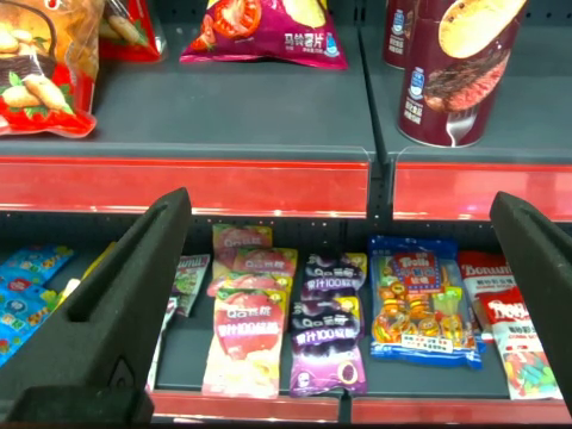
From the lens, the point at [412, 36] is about 257mm away.
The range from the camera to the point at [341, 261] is 676mm.
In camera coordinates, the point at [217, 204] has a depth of 285mm.
